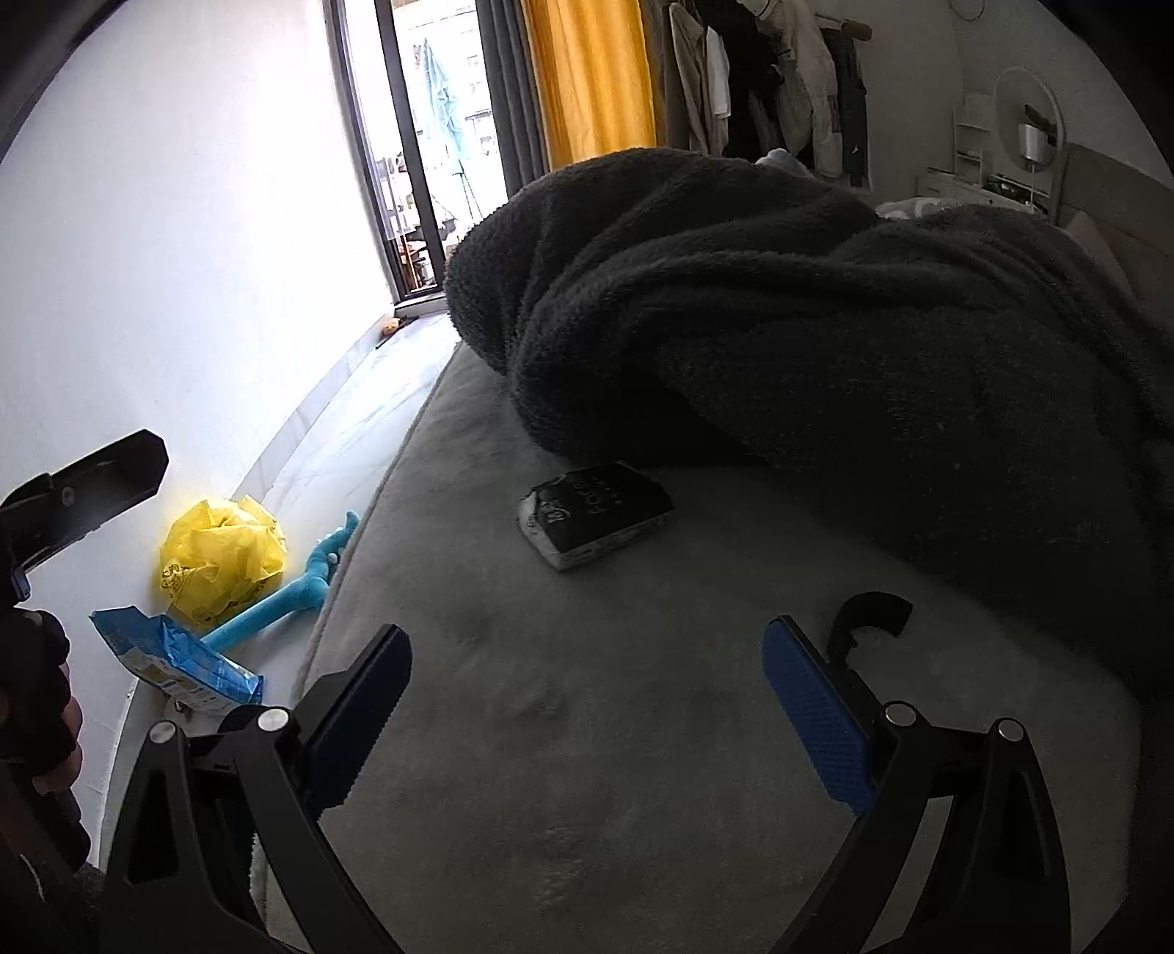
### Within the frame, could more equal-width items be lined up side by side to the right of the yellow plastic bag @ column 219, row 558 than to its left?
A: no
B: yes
B

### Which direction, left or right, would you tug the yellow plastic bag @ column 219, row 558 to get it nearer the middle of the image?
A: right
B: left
A

